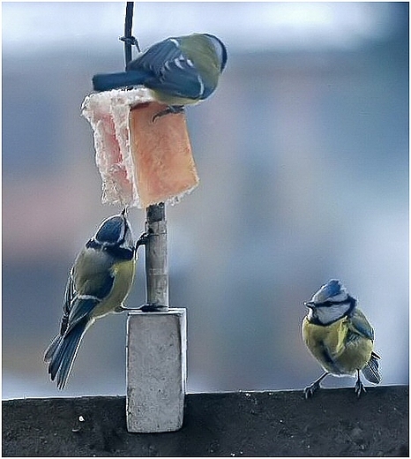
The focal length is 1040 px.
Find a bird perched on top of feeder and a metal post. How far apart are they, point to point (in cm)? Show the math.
Bird perched on top of feeder: at (174, 71), depth ≈ 61.4 cm
Metal post: at (156, 344), depth ≈ 64.1 cm
Gap in the image plane ≈ 16.5 cm
Depth gap = 64.1 - 61.4 = 2.7 cm
Distance = sqrt(gap in the image plane^2 + depth gap^2) = sqrt(16.5^2 + 2.7^2) = 16.7 cm
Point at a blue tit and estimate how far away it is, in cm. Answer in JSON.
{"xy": [93, 289], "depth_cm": 64.1}
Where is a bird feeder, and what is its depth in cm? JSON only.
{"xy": [148, 185], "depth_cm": 62.2}
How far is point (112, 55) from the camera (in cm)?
78.9
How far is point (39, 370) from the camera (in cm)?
78.9
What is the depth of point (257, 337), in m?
0.828
